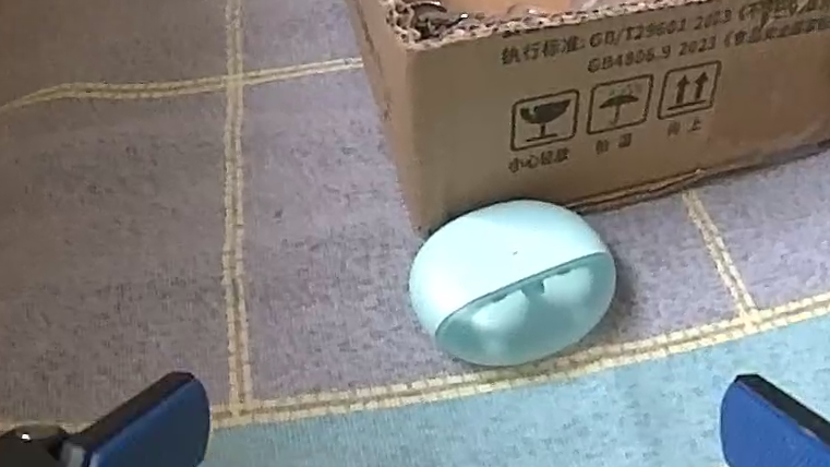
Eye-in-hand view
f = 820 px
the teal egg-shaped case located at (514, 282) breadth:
5.7 cm
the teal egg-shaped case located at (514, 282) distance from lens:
21.9 cm
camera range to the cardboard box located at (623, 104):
23.4 cm
